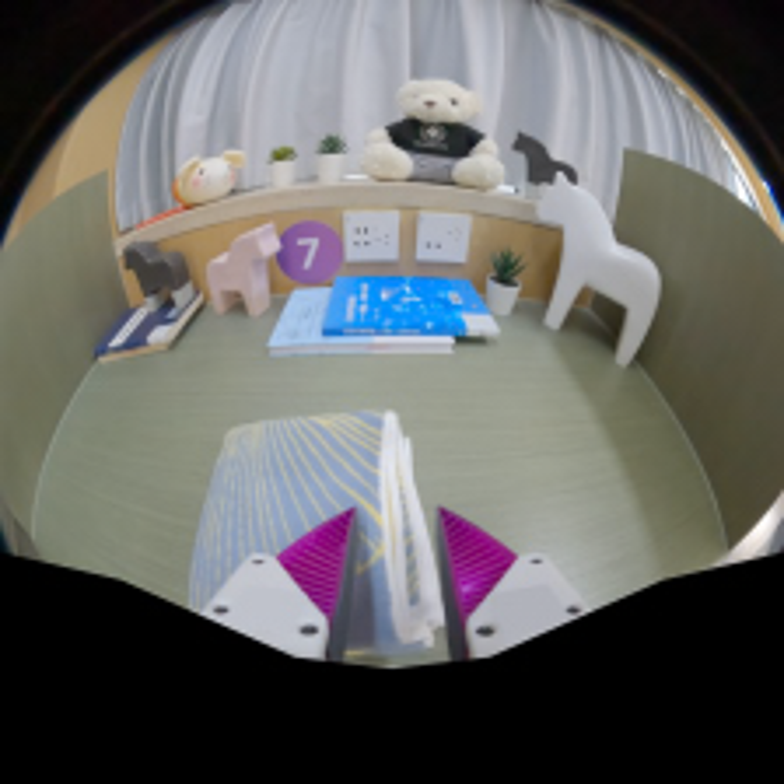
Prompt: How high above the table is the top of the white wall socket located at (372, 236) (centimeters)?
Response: 14.3cm

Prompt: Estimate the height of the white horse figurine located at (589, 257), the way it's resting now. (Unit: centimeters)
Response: 23.6cm

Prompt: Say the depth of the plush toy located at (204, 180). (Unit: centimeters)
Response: 37.9cm

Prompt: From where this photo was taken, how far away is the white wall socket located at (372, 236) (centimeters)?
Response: 45.6cm

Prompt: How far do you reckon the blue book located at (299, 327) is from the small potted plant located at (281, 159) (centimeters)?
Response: 38.3cm

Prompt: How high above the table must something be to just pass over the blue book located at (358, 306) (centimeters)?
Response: 3.0cm

